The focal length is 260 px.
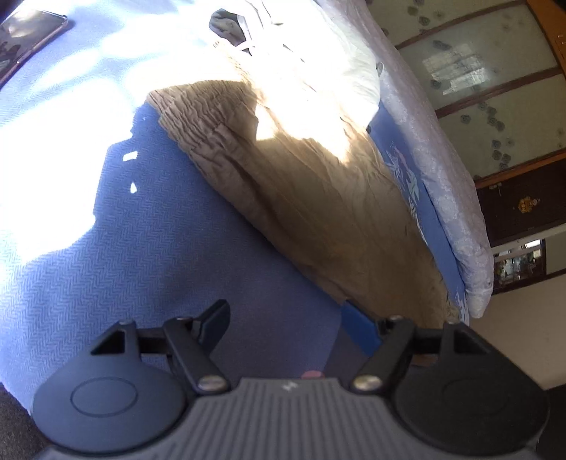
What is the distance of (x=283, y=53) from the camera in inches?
10.81

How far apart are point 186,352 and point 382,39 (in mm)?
1523

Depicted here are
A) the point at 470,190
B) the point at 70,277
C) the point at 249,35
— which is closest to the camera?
the point at 70,277

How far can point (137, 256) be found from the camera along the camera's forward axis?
145mm

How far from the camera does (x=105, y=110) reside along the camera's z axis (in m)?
0.141

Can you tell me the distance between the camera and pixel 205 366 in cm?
6.6

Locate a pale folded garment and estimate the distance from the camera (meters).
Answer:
(311, 46), 0.282 meters

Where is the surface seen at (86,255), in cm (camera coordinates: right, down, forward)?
(-11.9, 0.7, 12.0)

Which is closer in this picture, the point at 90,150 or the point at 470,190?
the point at 90,150

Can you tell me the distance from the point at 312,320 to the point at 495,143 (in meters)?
2.441

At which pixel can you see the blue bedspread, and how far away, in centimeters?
(142, 247), 14.9 centimeters

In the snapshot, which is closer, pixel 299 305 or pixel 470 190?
pixel 299 305

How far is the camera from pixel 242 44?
26.1cm

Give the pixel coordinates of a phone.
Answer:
(24,35)

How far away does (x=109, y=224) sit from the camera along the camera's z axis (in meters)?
0.136

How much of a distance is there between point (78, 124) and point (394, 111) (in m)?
0.829

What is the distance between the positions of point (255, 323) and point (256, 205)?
0.092m

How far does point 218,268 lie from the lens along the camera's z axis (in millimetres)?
189

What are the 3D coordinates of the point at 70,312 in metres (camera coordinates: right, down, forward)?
(-0.121, 0.038, 0.105)

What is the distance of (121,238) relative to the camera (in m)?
0.140
